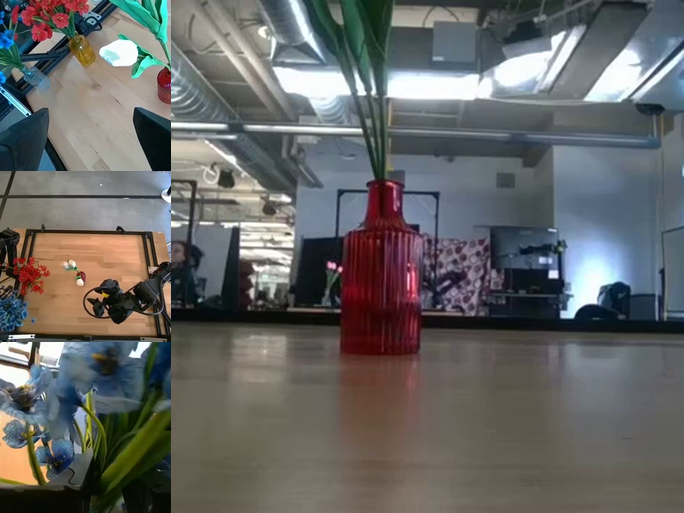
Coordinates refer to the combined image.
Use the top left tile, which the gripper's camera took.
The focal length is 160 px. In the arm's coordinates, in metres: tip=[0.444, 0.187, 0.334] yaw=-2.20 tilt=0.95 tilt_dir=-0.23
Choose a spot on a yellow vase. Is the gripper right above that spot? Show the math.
Yellow vase: at (82, 50)
Spot straight below the gripper: (152, 155)
Error right in the picture ≈ -0.138 m
Error up in the picture ≈ 0.310 m
Picture right, in the arm's axes = (cos(yaw), sin(yaw)) = (cos(-2.20), sin(-2.20)) = (-0.589, -0.808)
Picture up, in the arm's axes = (-sin(yaw), cos(yaw)) = (0.808, -0.589)
Move = error right · picture right + error up · picture up = -0.138 · (-0.589, -0.808) + 0.310 · (0.808, -0.589) = (0.332, -0.071) m
New position = tip + move = (0.444, 0.187) + (0.332, -0.071) = (0.776, 0.116) m
Distance to move = √(0.332² + (-0.071)²) = 0.340 m
Lined up (within 0.02 m)? 0.340 ≥ 0.02, so no
